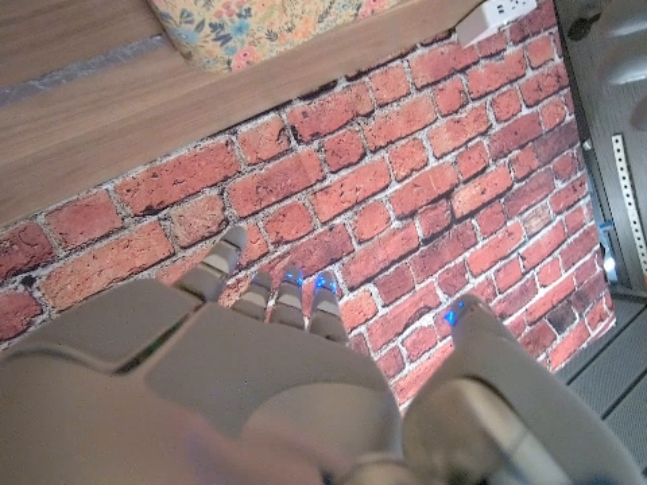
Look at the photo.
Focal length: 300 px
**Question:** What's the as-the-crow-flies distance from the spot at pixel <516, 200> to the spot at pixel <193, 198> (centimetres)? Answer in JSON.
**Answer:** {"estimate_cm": 73.7}

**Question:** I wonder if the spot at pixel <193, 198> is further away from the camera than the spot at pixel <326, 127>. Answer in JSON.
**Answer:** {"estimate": false}

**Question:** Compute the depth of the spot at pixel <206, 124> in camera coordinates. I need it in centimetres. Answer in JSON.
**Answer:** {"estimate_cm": 44.8}

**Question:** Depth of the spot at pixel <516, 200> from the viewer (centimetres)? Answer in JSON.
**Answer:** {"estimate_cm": 75.1}

